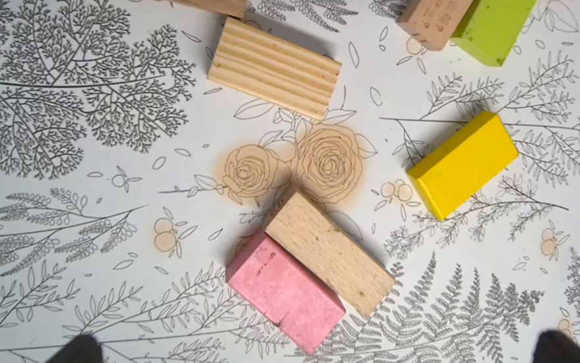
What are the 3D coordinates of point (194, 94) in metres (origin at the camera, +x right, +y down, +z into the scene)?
(-0.046, -0.041, 0.218)

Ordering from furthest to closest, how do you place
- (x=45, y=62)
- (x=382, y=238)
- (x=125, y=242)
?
1. (x=382, y=238)
2. (x=125, y=242)
3. (x=45, y=62)

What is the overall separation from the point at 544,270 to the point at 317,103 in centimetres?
18.2

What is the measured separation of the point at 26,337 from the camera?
23.5 centimetres

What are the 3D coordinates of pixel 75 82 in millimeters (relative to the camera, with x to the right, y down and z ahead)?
(-99, -44, 207)

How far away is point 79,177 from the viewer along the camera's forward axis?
21.9cm

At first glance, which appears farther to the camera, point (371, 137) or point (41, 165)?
point (371, 137)

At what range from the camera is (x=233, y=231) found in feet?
0.790

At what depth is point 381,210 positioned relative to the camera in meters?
0.253

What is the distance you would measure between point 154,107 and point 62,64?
0.044 metres

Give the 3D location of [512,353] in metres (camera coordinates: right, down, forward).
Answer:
(0.140, 0.098, 0.293)

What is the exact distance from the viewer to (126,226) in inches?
9.03

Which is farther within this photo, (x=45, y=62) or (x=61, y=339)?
(x=61, y=339)

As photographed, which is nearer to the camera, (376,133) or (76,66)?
(76,66)

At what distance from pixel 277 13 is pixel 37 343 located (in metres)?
0.190

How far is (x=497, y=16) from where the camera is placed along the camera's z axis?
219 mm

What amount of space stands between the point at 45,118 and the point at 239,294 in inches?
4.97

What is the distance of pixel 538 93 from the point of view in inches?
9.90

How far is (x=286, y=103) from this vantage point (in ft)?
0.698

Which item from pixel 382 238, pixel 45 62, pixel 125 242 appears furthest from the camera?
pixel 382 238

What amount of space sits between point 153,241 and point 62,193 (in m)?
0.048

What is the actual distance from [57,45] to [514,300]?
0.287 metres

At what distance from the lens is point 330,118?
234 mm
